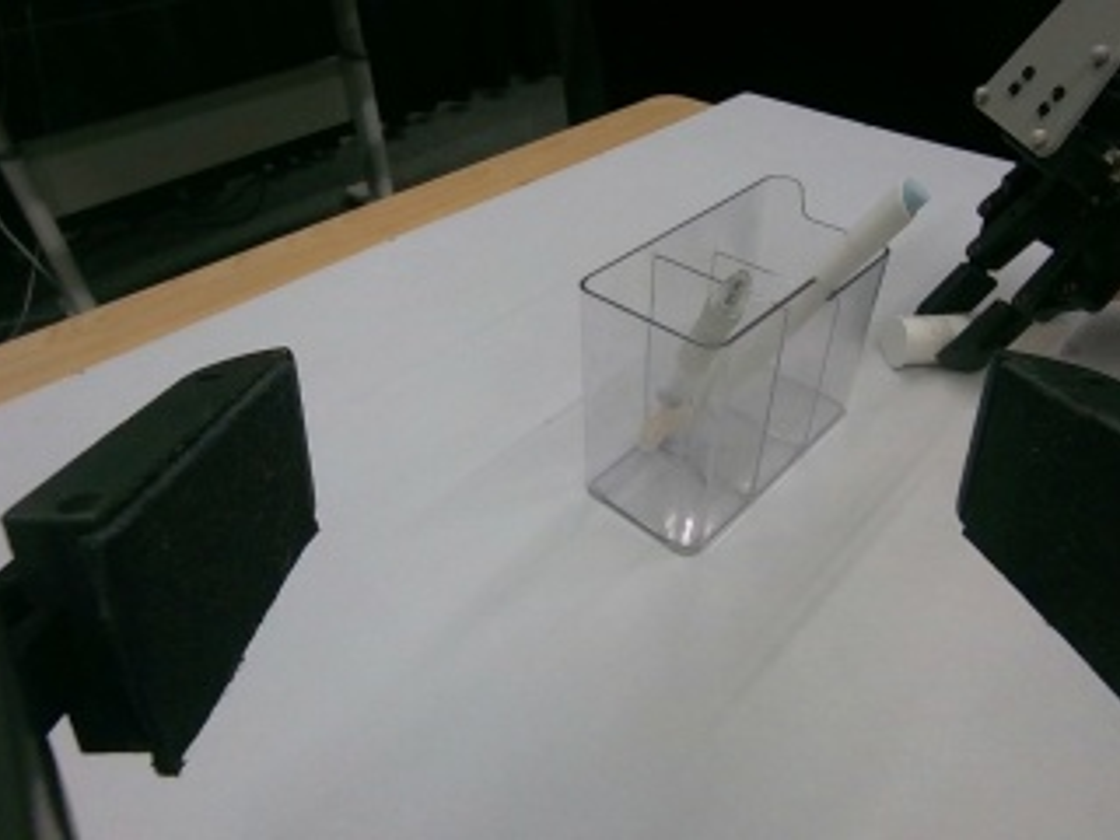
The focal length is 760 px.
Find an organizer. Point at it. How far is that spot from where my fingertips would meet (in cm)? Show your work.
Where the fingertips would meet: pixel (649, 433), depth ~ 11.2 cm
Organizer: pixel (722, 344), depth ~ 23.6 cm
Forward = object depth - fingertip depth = 23.6 - 11.2 = 12.4 cm
Right of the fingertips ~ 3.4 cm
Down from the fingertips ~ -2.5 cm
Distance = sqrt(forward**2 + right**2 + down**2) = sqrt(12.4**2 + 3.4**2 + (-2.5)**2) = 13.1 cm
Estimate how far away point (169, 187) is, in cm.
200.9
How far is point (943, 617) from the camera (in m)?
0.278
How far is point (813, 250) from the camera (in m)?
0.335
